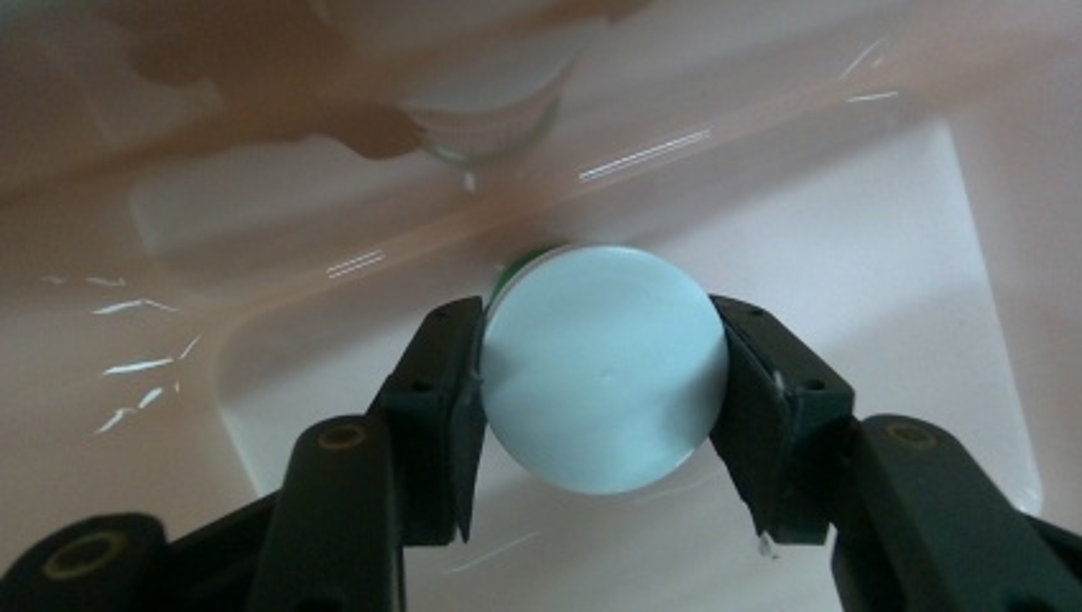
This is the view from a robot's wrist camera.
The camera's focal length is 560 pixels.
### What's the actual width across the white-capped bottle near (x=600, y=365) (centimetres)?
About 4.0 centimetres.

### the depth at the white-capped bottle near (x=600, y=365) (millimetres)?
About 89 millimetres.

